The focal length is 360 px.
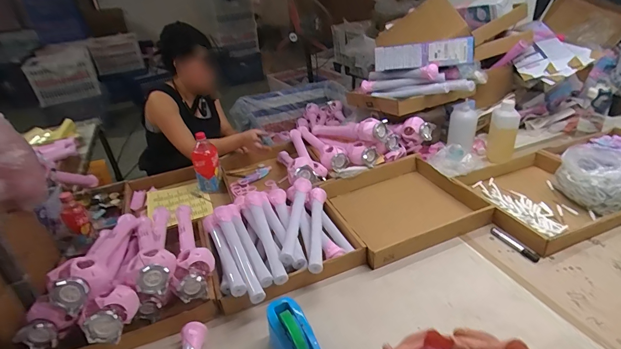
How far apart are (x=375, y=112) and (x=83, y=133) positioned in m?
1.803

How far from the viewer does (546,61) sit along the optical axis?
1426 mm

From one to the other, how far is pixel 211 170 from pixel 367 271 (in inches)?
26.62

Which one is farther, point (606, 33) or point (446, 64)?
point (606, 33)

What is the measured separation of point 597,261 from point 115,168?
6.968 ft

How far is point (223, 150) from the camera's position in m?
1.485

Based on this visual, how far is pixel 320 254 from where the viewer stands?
35.53 inches

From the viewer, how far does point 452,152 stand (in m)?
1.307

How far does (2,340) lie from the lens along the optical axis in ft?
2.441

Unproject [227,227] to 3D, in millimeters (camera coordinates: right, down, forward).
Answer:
(-222, 142, 951)

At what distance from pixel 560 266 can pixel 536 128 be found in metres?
0.897

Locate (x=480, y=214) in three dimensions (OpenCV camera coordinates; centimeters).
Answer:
(46.2, 10.8, 96.8)

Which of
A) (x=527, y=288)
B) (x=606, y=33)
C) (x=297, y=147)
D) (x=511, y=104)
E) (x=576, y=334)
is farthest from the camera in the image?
(x=606, y=33)

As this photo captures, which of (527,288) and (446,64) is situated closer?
(527,288)

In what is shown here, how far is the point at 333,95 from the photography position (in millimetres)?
2477

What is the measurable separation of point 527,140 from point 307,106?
140.1 centimetres

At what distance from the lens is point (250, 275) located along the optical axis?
0.799 meters

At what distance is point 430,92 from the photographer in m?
1.287

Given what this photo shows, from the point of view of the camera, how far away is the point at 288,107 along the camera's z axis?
2461mm

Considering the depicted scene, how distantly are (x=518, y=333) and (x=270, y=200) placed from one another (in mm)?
696

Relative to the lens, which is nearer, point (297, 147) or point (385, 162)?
point (385, 162)

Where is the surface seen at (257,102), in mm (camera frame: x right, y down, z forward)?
(-351, -476, 2349)

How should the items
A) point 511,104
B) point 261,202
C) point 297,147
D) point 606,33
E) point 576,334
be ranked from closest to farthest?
point 576,334
point 261,202
point 511,104
point 297,147
point 606,33
